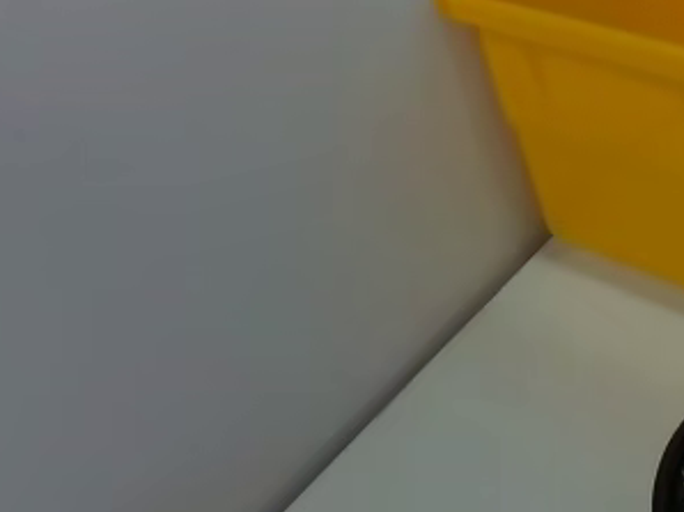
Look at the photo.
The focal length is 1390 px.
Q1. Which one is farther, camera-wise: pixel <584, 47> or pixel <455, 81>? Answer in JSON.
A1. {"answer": "pixel <455, 81>"}

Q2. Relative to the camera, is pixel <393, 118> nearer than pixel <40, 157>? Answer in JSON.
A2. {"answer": false}

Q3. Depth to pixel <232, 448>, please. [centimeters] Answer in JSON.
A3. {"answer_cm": 46.5}

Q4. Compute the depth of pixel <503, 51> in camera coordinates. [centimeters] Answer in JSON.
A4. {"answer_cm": 46.3}

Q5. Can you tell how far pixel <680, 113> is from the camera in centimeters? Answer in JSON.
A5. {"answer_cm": 41.1}

